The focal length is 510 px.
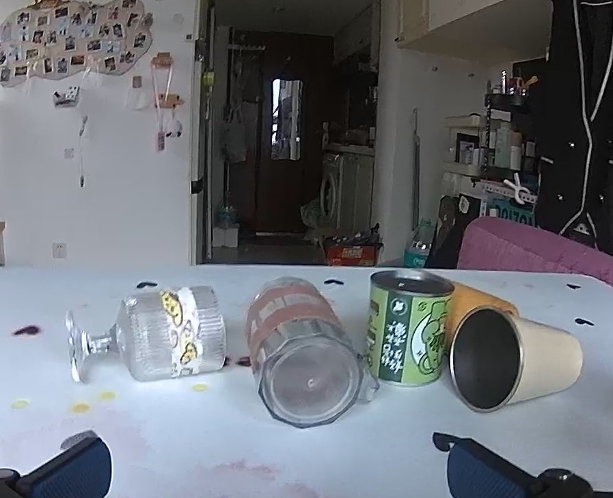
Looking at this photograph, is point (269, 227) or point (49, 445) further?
point (269, 227)

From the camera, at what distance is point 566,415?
1.202ft

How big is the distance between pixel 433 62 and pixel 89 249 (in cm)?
209.3

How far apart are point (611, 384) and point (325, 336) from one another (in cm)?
31.4

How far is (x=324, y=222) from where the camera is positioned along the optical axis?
4264 millimetres

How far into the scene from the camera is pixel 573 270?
0.944 meters

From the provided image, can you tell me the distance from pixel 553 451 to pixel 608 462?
0.150ft

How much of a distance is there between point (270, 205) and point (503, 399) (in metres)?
4.445

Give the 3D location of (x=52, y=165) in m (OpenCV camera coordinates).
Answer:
(-1.339, -0.483, 2.469)

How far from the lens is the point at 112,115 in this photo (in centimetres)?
246.6

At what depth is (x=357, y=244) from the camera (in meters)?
2.897

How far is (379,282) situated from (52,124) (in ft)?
8.330

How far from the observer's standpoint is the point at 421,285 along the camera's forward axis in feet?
1.389

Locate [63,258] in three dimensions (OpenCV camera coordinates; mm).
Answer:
(-1328, 22, 2583)

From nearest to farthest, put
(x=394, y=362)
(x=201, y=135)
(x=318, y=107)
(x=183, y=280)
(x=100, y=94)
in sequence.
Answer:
(x=394, y=362)
(x=183, y=280)
(x=100, y=94)
(x=201, y=135)
(x=318, y=107)

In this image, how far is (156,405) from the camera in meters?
0.355

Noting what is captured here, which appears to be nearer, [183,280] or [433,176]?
[183,280]

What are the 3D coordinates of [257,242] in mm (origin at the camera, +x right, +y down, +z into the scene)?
(-421, -61, 4443)

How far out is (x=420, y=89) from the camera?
2.562 metres

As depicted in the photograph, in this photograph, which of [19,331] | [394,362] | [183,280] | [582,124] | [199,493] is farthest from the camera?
[582,124]

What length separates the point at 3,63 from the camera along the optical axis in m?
2.300

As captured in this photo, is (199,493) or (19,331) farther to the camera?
(19,331)

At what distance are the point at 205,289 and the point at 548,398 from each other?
31.0 centimetres
